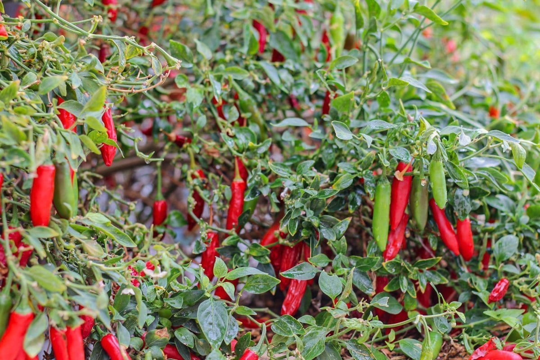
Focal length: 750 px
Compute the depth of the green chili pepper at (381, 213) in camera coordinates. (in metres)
0.864 metres
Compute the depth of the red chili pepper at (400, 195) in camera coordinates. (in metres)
0.868 metres
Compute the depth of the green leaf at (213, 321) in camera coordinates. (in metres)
0.783 metres
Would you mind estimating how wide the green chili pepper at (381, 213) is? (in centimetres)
1.9 centimetres
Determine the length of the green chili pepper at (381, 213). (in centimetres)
8.6 centimetres
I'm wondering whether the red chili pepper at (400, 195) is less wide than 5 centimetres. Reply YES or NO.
YES
